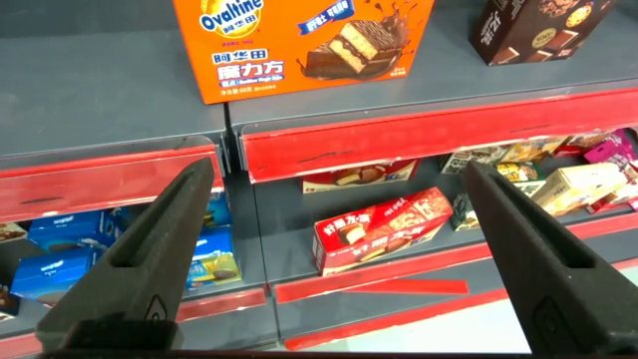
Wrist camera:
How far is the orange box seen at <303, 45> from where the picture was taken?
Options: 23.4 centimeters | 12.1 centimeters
23.4 centimeters
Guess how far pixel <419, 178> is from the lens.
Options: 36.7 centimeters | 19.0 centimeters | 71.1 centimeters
71.1 centimeters
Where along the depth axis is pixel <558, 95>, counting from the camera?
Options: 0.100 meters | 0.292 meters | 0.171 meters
0.292 meters
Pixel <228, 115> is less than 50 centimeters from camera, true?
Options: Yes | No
Yes
